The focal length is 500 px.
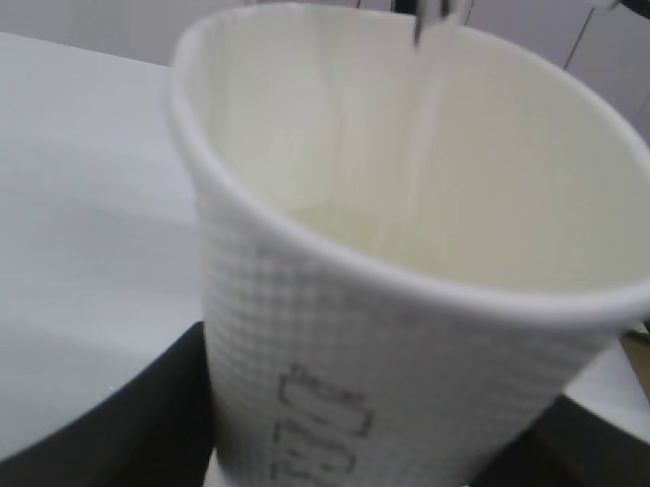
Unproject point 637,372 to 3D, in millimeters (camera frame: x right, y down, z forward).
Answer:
(183, 86, 296)

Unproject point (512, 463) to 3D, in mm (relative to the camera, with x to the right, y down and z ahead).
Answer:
(27, 34, 73)

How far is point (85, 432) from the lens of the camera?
0.067 m

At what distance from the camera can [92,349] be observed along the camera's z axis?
0.240 m

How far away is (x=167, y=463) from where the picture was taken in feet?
0.251

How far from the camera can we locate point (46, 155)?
1.156 ft

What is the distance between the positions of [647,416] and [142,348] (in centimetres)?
26.9

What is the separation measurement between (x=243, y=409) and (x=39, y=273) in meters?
0.236

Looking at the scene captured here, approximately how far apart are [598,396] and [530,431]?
0.250m

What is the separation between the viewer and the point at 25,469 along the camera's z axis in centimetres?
6.0

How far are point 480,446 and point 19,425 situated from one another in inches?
8.06

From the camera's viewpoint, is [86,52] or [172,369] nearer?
[172,369]

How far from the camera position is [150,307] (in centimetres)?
26.7

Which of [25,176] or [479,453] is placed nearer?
[479,453]

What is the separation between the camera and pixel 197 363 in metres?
0.086

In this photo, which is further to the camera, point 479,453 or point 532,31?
point 532,31

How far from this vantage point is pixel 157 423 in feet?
0.234

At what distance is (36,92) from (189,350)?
0.416 metres

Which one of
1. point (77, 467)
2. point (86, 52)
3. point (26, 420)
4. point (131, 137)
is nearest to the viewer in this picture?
point (77, 467)

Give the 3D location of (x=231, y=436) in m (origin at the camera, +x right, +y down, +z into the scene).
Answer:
(-0.017, 0.037, 0.088)

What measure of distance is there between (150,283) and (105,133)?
169mm

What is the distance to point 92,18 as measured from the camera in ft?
1.882

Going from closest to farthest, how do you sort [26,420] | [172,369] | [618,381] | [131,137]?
[172,369] < [26,420] < [618,381] < [131,137]
